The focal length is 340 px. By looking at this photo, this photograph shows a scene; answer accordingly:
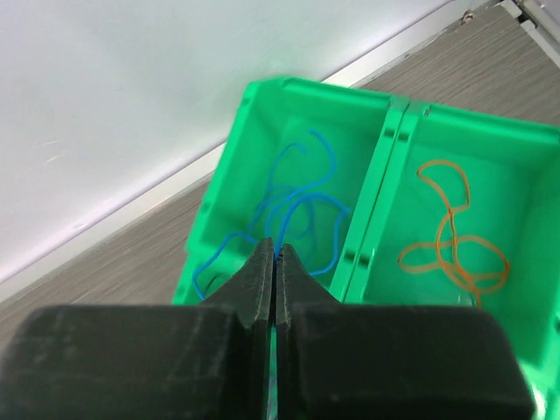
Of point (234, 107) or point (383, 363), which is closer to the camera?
point (383, 363)

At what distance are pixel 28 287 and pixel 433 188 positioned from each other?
0.445m

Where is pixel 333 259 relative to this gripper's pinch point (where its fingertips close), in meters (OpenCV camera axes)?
(0.048, 0.025, 0.149)

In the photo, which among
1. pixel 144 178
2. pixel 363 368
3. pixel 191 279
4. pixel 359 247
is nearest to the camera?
pixel 363 368

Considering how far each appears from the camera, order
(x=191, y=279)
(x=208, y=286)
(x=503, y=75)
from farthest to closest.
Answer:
(x=503, y=75)
(x=208, y=286)
(x=191, y=279)

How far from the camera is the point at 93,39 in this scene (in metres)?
0.206

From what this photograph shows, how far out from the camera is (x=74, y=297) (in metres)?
0.370

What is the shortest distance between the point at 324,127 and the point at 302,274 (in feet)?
0.800

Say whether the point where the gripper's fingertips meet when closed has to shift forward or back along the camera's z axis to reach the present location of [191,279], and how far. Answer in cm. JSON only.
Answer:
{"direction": "forward", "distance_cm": 10.4}

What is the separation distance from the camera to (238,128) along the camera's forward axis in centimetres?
26.2

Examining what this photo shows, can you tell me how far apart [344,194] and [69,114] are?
228 millimetres

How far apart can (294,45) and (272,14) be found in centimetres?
4.3

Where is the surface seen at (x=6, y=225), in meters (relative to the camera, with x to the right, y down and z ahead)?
(-0.265, 0.015, 0.326)

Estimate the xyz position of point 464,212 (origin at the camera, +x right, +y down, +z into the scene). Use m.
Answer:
(0.151, 0.002, 0.281)

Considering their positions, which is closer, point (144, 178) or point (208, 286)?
point (208, 286)

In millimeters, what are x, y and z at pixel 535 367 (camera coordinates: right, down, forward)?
(139, 87, 185)

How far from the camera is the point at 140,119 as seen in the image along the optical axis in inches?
11.23

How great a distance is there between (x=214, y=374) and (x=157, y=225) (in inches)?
13.61

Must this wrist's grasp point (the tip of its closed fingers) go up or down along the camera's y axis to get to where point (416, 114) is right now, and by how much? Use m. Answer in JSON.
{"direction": "up", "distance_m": 0.086}

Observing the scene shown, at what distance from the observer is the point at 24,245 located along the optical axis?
0.372 m

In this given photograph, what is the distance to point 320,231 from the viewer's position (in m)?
0.310

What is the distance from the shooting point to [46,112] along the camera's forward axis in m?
0.237

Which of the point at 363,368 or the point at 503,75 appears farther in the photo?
the point at 503,75

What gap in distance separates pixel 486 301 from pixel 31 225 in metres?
0.424

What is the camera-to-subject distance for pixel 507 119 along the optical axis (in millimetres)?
254

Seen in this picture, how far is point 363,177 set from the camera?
31.0cm

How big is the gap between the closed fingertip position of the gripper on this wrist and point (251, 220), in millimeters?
171
